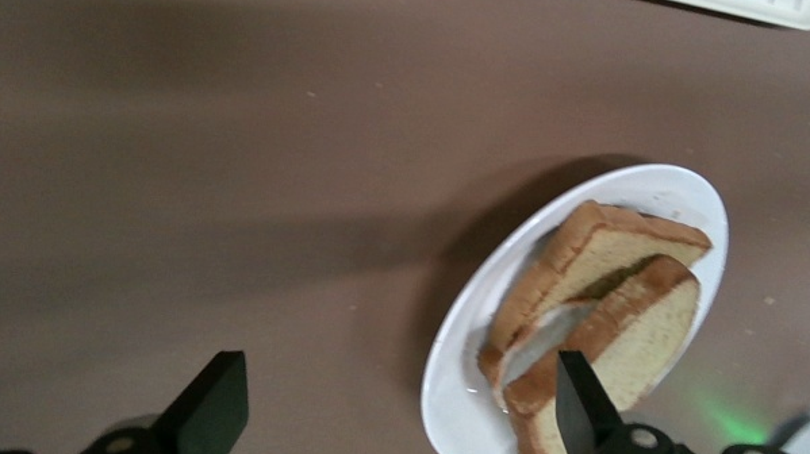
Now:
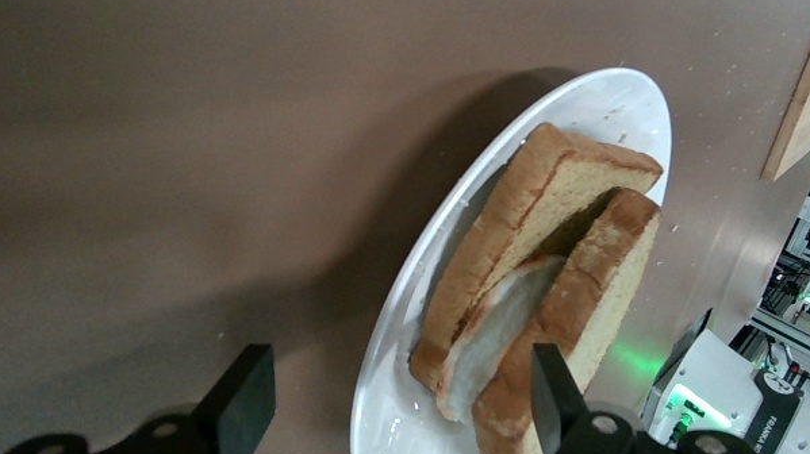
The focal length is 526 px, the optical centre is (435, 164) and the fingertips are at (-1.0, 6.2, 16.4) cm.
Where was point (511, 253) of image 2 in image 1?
[558, 290]
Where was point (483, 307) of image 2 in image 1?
[532, 327]
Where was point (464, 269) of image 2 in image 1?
[521, 296]
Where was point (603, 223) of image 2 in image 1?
[634, 281]
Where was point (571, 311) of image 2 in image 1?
[591, 341]
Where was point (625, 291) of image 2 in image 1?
[660, 339]
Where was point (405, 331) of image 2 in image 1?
[474, 334]
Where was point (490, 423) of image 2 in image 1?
[512, 402]
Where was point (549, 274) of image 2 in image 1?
[588, 312]
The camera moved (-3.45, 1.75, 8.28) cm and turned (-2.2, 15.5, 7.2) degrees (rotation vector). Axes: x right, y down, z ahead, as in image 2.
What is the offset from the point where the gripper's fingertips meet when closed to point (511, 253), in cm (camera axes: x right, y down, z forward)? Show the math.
Same point in image 1: (558, 290)
Lens distortion: small
With the camera's turn undone = (558, 290) rotated by (2.2, -15.5, -7.2) degrees = (426, 258)
Disparity in x = 426 - 511 = -85 px
Pixels from centre = 426 - 435 = -9 px
Depth = (focal length * move right - pixels from centre * move ahead) / disparity = (526 * (-3.45) - (-9) * 8.28) / (-85) = (-1814.7 - (-74.52)) / (-85) = -1740.18 / (-85) = 20.5 cm
Right of the camera = (x - centre x) * depth / focal length = (511 - 435) * 20.5 / 526 = 3.0 cm
Down from the camera = (y - centre y) * depth / focal length = (253 - 164) * 20.5 / 526 = 3.5 cm
Offset = (right, down, depth) - fingertips = (3.0, 3.5, 20.5) - (-1.0, 6.2, 16.4) = (4.0, -2.7, 4.1) cm
Is that point where the fingertips would close? no
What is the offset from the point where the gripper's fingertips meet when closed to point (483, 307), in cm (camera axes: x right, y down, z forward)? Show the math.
Same point in image 1: (532, 327)
Lens distortion: small
With the camera's turn undone = (532, 327) rotated by (2.2, -15.5, -7.2) degrees = (406, 298)
Disparity in x = 406 - 483 = -77 px
Pixels from centre = 406 - 435 = -29 px
Depth = (focal length * move right - pixels from centre * move ahead) / disparity = (526 * (-3.45) - (-29) * 8.28) / (-77) = (-1814.7 - (-240.12)) / (-77) = -1574.58 / (-77) = 20.4 cm
Right of the camera = (x - centre x) * depth / focal length = (483 - 435) * 20.4 / 526 = 1.9 cm
Down from the camera = (y - centre y) * depth / focal length = (307 - 164) * 20.4 / 526 = 5.5 cm
Offset = (right, down, depth) - fingertips = (1.9, 5.5, 20.4) - (-1.0, 6.2, 16.4) = (2.9, -0.7, 4.0) cm
Is that point where the fingertips would close? no
